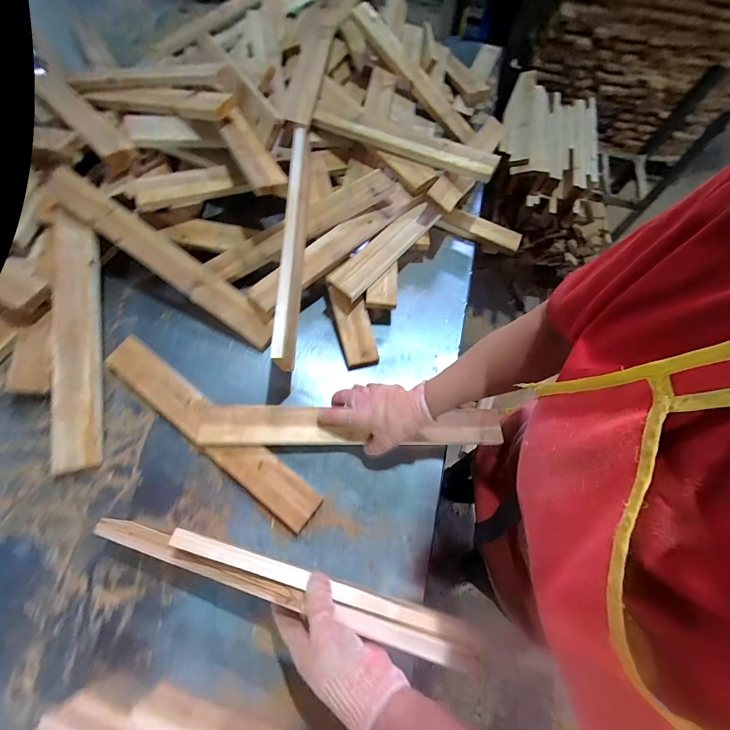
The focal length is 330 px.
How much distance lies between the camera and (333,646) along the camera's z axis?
0.33m

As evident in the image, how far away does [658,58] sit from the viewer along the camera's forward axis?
135.8 centimetres

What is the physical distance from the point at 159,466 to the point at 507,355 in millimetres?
557

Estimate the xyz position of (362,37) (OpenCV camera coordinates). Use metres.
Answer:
(-0.007, -0.874, 0.868)

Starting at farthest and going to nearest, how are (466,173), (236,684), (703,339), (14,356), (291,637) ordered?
(466,173) > (14,356) > (236,684) > (291,637) > (703,339)

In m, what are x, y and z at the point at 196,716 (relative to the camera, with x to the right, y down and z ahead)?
(-0.198, 0.412, 0.382)

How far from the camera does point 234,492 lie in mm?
512

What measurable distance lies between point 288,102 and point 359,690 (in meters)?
1.09

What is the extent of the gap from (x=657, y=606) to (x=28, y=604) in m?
0.71

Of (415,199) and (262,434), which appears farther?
(415,199)

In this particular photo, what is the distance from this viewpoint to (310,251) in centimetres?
64.3

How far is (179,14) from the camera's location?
1291 mm

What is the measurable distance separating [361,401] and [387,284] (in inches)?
10.46

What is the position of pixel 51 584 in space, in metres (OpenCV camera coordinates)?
(-0.442, 0.310, 0.459)

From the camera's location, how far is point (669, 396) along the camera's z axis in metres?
0.18

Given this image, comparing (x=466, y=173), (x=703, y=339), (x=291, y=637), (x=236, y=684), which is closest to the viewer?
(x=703, y=339)

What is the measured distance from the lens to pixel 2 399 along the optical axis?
1.820ft

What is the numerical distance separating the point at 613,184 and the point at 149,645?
2027mm

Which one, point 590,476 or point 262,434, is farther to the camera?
point 262,434

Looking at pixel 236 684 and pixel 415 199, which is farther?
pixel 415 199

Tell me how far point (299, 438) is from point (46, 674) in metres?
0.42

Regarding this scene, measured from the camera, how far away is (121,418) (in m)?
0.56

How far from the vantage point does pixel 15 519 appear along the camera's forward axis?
48.7 cm
